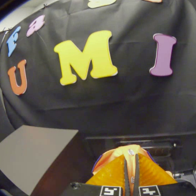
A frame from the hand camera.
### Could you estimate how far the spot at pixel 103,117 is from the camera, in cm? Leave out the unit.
69.3

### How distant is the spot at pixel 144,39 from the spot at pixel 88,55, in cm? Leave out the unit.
31.7

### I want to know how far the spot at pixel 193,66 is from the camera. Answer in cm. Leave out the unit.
43.9

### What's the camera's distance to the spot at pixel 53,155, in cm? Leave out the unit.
24.0

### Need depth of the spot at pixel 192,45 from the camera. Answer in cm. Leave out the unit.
40.9

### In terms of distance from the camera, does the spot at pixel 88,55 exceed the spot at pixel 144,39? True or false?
true

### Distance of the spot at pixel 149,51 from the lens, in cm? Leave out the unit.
51.8

